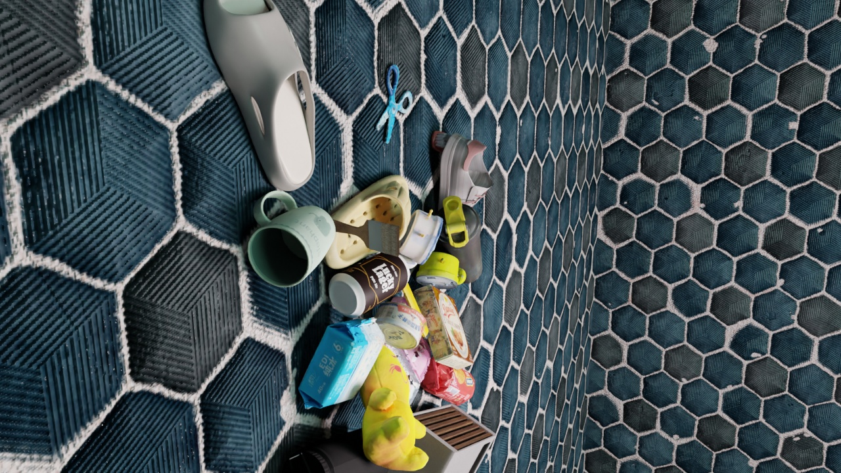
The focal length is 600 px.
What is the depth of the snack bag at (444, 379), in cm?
127.3
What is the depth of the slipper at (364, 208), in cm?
96.2
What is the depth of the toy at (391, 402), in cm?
94.2
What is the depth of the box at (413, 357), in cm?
111.4
